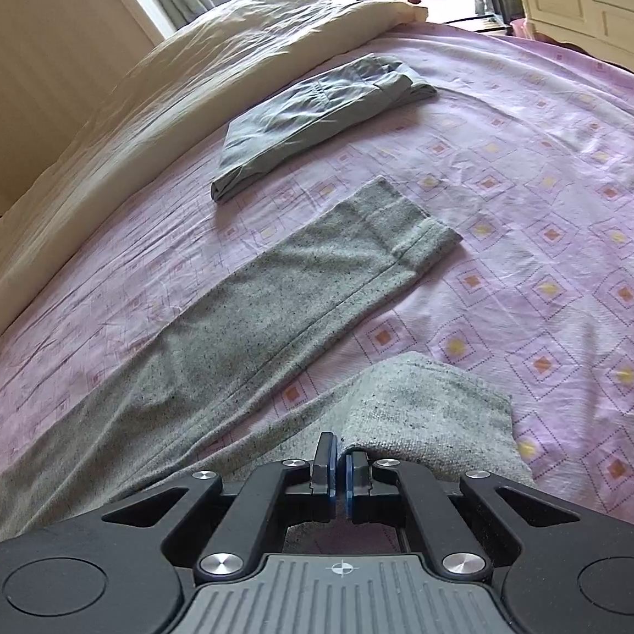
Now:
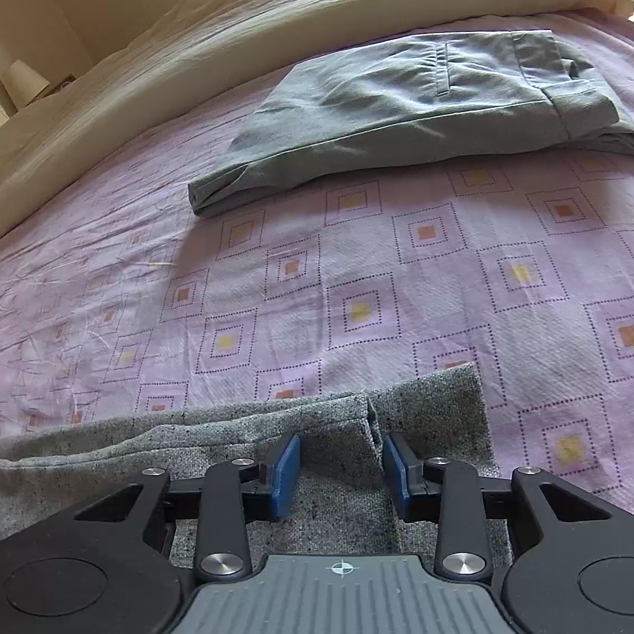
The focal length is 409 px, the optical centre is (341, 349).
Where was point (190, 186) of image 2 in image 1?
[211, 187]
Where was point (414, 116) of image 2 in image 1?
[318, 117]
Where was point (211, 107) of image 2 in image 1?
[176, 167]
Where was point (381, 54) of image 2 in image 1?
[285, 98]
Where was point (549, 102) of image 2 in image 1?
[378, 88]
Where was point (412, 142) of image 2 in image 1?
[323, 128]
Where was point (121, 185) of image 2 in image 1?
[132, 229]
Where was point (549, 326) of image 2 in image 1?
[405, 160]
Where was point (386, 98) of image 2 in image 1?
[300, 116]
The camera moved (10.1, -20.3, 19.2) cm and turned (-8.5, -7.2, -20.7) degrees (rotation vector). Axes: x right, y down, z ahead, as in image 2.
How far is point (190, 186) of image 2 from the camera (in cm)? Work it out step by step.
Same point in image 1: (211, 187)
Lens distortion: too large to triangulate
Estimated depth ≈ 27.1 cm
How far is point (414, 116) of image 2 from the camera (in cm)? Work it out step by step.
Same point in image 1: (318, 117)
Lens distortion: too large to triangulate
Estimated depth ≈ 23.2 cm
